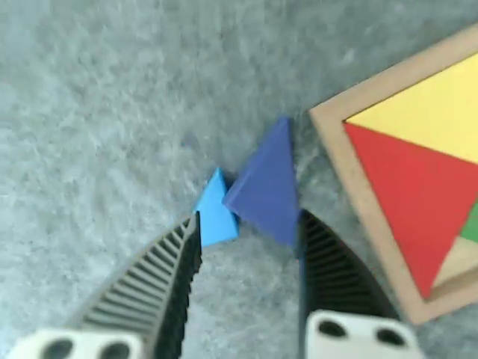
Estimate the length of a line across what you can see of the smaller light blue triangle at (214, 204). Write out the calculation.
Real size ≈ 2.9 cm
Edge pixels: (210, 179), (221, 240)
Apparent size = √((221 - 210)² + (240 - 179)²) = 62 px
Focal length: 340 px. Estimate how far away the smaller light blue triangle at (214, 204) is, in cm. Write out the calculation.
Depth = focal length × real size / apparent size = 340 × 2.9 / 62 = 15.9 cm
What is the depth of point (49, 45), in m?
0.149
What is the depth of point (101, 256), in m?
0.165
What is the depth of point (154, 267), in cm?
9.5
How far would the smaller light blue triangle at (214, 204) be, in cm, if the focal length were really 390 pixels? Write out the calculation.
Depth = focal length × real size / apparent size = 390 × 2.9 / 62 = 18.2 cm
